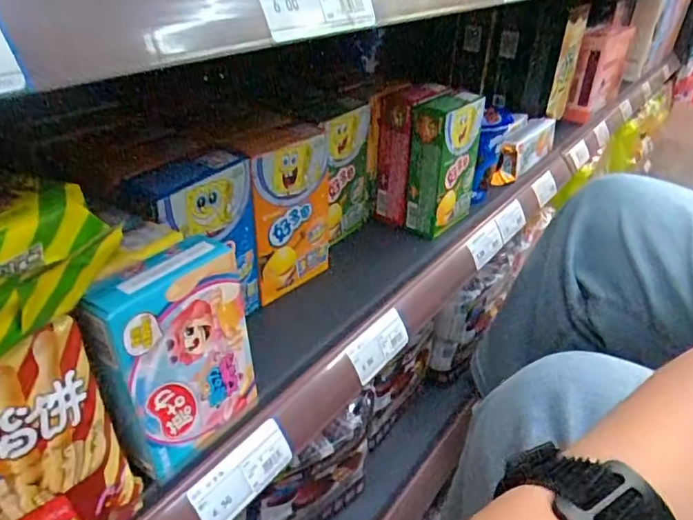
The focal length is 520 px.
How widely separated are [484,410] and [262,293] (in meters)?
0.239

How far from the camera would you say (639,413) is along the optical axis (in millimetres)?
220

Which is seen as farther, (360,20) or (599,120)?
(599,120)

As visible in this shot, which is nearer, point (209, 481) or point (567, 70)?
point (209, 481)

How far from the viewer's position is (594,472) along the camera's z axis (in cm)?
16.2

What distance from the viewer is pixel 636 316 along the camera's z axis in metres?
0.481

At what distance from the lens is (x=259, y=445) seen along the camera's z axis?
0.380 m

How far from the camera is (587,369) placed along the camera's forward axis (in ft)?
1.001

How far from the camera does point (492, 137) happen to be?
0.624 m

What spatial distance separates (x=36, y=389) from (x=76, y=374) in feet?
0.069

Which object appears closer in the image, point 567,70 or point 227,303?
point 227,303

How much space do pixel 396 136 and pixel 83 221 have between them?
404 mm

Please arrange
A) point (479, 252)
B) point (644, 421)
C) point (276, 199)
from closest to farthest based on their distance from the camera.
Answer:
1. point (644, 421)
2. point (276, 199)
3. point (479, 252)

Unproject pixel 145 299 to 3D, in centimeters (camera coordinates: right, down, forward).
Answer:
(-10.6, 2.1, 28.2)

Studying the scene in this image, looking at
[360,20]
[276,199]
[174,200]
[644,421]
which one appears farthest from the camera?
[276,199]

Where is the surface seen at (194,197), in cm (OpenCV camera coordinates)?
(-10.7, -4.4, 37.4)

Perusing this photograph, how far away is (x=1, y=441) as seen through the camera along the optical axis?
23.5 centimetres

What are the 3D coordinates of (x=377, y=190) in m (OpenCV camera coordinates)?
(0.038, -0.084, 0.618)

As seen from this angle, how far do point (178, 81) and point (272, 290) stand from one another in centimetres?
21.9

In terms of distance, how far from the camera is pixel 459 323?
722 mm

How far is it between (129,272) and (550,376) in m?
0.255

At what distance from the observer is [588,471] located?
16.3cm

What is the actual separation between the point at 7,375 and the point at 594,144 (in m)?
1.030
